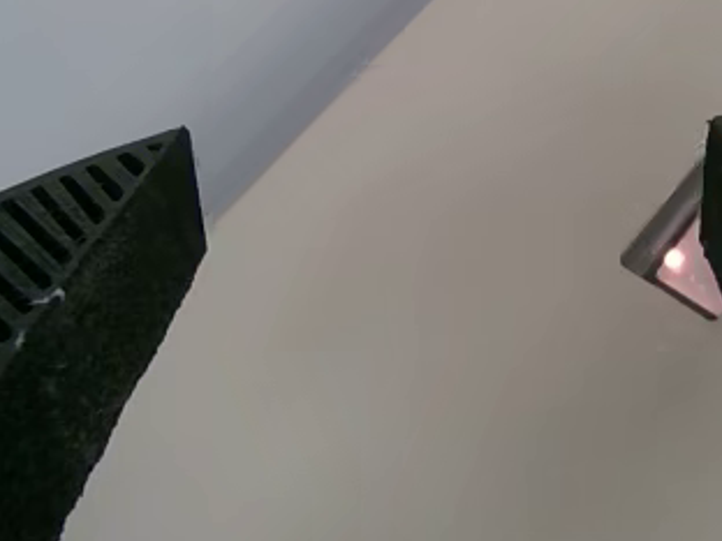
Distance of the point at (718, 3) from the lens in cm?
41.2
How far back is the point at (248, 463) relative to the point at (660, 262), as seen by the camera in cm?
5.6
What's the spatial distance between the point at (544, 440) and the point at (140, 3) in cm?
27.7
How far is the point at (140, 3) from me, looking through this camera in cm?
44.1
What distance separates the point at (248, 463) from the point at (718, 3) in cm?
30.8
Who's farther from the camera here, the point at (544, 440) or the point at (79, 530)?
point at (79, 530)
